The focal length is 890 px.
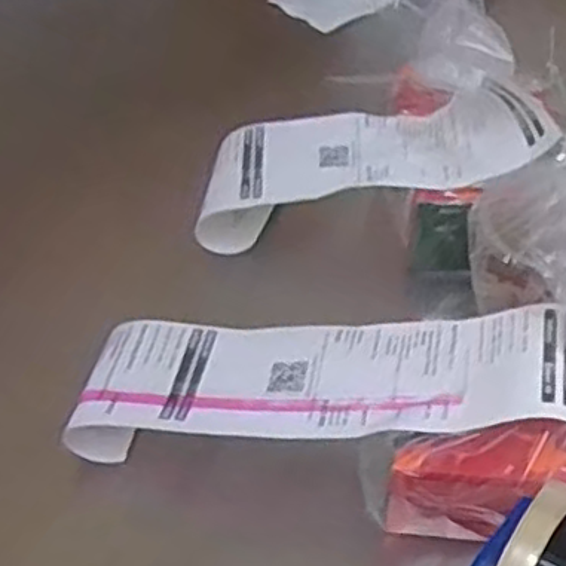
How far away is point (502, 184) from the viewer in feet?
1.669

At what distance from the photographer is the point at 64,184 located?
111.9cm

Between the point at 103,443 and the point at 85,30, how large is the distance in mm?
604

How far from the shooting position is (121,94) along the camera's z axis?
3.546 feet

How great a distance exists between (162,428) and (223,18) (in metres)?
0.755

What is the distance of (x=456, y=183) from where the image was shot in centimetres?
59.1

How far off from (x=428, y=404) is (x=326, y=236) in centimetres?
31.9

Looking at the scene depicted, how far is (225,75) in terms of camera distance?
3.868ft

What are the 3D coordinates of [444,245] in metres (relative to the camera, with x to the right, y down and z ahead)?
(0.109, -0.024, 0.599)

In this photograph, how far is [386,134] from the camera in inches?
24.70

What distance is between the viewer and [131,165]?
1.165 meters

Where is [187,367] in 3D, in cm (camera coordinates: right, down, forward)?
(-5.1, 4.8, 50.4)

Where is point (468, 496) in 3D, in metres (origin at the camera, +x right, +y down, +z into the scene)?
(0.091, 0.104, 0.422)

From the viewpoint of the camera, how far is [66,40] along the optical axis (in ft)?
3.179

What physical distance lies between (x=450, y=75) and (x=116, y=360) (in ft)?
0.823

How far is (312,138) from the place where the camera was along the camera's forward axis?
0.631 m
